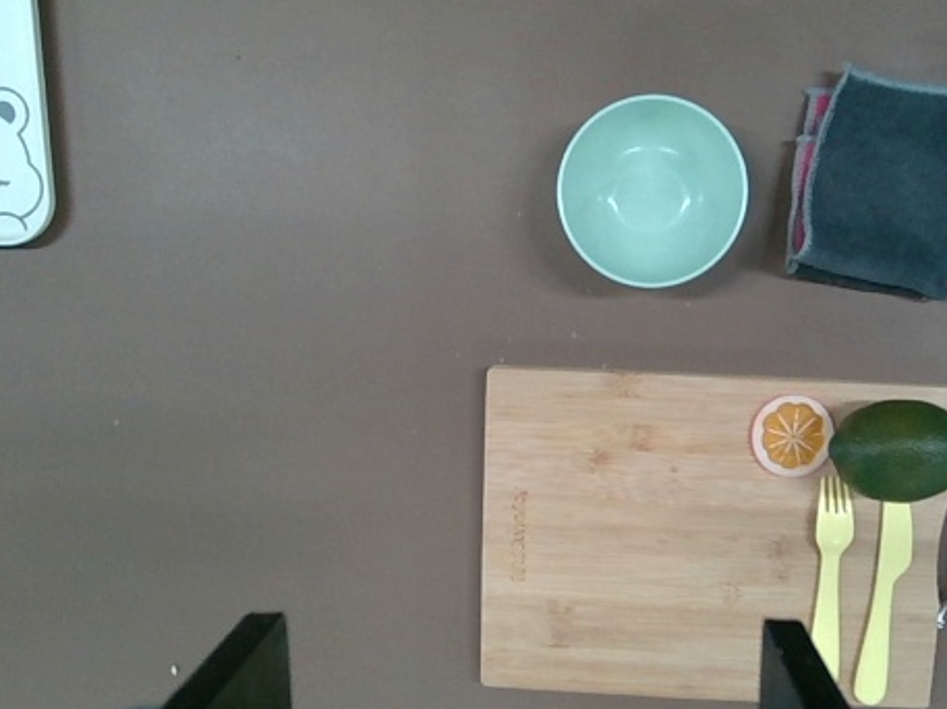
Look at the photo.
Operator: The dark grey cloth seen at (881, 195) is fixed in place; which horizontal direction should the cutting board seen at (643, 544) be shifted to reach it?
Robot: Right.
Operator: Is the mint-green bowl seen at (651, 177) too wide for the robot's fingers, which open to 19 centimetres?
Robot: No.
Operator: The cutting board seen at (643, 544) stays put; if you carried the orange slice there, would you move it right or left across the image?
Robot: Left.
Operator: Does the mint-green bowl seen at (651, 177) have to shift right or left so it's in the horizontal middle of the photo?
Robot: Left.
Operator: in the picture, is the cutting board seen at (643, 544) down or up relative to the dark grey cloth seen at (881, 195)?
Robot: Down.
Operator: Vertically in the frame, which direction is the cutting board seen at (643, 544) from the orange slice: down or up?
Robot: Down.
